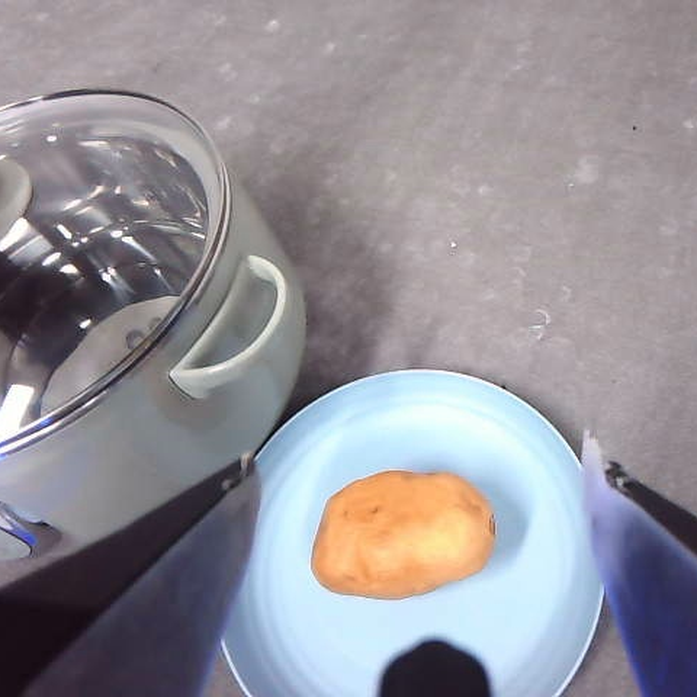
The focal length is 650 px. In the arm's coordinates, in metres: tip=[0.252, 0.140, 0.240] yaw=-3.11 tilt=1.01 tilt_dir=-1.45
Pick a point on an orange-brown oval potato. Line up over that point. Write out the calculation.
Orange-brown oval potato: pixel (401, 533)
Where the gripper would land: (485, 675)
Gap right in the image ≈ -0.032 m
Gap up in the image ≈ 0.049 m
Image right, in the arm's axes = (cos(yaw), sin(yaw)) = (cos(-3.11), sin(-3.11)) = (-1.000, -0.032)
Image up, in the arm's axes = (-sin(yaw), cos(yaw)) = (0.032, -1.000)
Move = gap right × image right + gap up × image up = -0.032 × (-1.000, -0.032) + 0.049 × (0.032, -1.000) = (0.034, -0.048) m
New position = tip + move = (0.252, 0.140) + (0.034, -0.048) = (0.286, 0.092) m
Length of the move = √(0.034² + (-0.048)²) = 0.059 m
Lined up before the move (within 0.02 m)? 0.059 ≥ 0.02, so no
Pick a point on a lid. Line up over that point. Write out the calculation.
Lid: pixel (87, 225)
Where the gripper would land: (485, 675)
Gap right in the image ≈ -0.242 m
Gap up in the image ≈ 0.258 m
Image right, in the arm's axes = (cos(yaw), sin(yaw)) = (cos(-3.11), sin(-3.11)) = (-1.000, -0.032)
Image up, in the arm's axes = (-sin(yaw), cos(yaw)) = (0.032, -1.000)
Move = gap right × image right + gap up × image up = -0.242 × (-1.000, -0.032) + 0.258 × (0.032, -1.000) = (0.250, -0.250) m
New position = tip + move = (0.252, 0.140) + (0.250, -0.250) = (0.502, -0.110) m
Length of the move = √(0.250² + (-0.250)²) = 0.354 m
Lined up before the move (within 0.02 m)? 0.354 ≥ 0.02, so no
